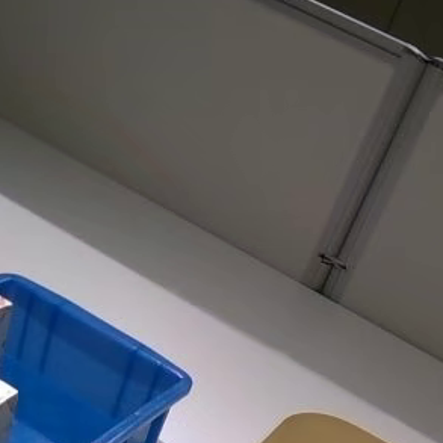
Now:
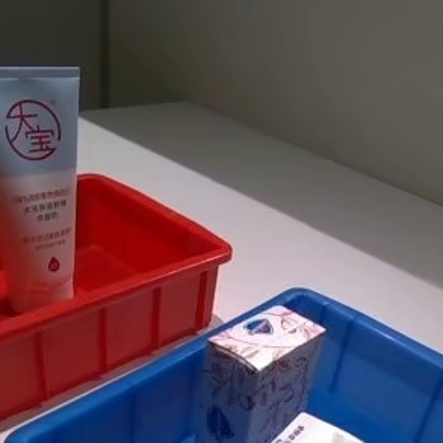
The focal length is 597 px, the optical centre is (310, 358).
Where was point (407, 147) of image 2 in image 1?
[169, 169]
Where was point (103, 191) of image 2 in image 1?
out of view
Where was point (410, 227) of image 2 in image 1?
[160, 240]
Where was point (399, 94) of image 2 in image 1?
[163, 121]
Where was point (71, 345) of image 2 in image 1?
out of view
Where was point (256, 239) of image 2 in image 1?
out of view
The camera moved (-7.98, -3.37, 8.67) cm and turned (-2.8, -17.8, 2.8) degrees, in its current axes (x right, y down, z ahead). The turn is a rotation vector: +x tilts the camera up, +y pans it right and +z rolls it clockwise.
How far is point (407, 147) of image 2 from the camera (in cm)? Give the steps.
In image 1: (169, 169)
Lens distortion: small
With the camera's turn undone = (169, 169) rotated by (2.8, 17.8, -2.8) degrees = (347, 144)
Disparity in x = 347 − 407 = -60 px
Pixels from centre = 347 − 310 = 37 px
Depth = (focal length × move right − pixels from centre × move ahead) ÷ disparity = (597 × (-7.98) − 37 × 8.67) ÷ (-60) = (-4764.06 − 320.79) ÷ (-60) = -5084.85 ÷ (-60) = 84.7 cm
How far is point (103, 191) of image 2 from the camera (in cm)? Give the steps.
In image 1: out of view, so can't triangulate
Estimated depth ≈ 54.5 cm
